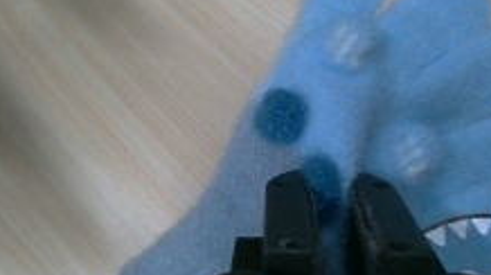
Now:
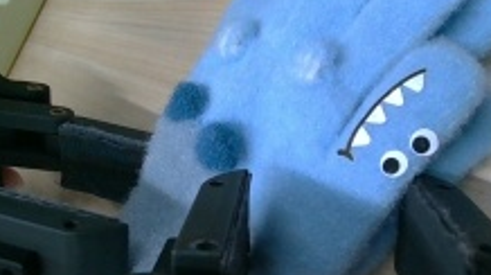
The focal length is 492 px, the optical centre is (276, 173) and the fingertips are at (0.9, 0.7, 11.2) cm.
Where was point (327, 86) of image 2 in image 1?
[420, 190]
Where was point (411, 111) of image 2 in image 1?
[470, 249]
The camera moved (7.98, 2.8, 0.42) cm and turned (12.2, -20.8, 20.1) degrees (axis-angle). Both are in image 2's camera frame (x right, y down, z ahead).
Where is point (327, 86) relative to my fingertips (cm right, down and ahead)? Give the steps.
Same point in image 1: (420, 190)
Lens distortion: small
Corrected for the turn = (420, 190) rotated by (-12.2, 20.8, -20.1) degrees = (668, 211)
Parallax in x = 668 - 327 = 341 px
Pixels from centre = 668 - 276 = 392 px
Depth = (focal length · move right - pixels from centre · move ahead) / parallax = (492 · 7.98 - 392 · 0.42) / 341 = (3926.16 - 164.64) / 341 = 3761.52 / 341 = 11.0 cm
Right of the camera = (x - centre x) · depth / focal length = (327 - 276) · 11.0 / 492 = 1.1 cm
Down from the camera = (y - centre y) · depth / focal length = (86 - 173) · 11.0 / 492 = -1.9 cm
From the fingertips = (right, down, depth) - fingertips = (1.1, -1.9, 11.0) - (0.9, 0.7, 11.2) = (0.2, -2.6, -0.2) cm
Would the fingertips close on that exact spot? no
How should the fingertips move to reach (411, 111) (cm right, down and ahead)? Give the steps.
Same point in image 1: (470, 249)
Lens distortion: small
Corrected for the turn = (470, 249) rotated by (-12.2, 20.8, -20.1) degrees = (782, 262)
Parallax in x = 782 - 411 = 371 px
Pixels from centre = 782 - 276 = 506 px
Depth = (focal length · move right - pixels from centre · move ahead) / parallax = (492 · 7.98 - 506 · 0.42) / 371 = (3926.16 - 212.52) / 371 = 3713.64 / 371 = 10.0 cm
Right of the camera = (x - centre x) · depth / focal length = (411 - 276) · 10.0 / 492 = 2.7 cm
Down from the camera = (y - centre y) · depth / focal length = (111 - 173) · 10.0 / 492 = -1.3 cm
From the fingertips = (right, down, depth) - fingertips = (2.7, -1.3, 10.0) - (0.9, 0.7, 11.2) = (1.8, -2.0, -1.2) cm
Would the fingertips close on that exact spot? no
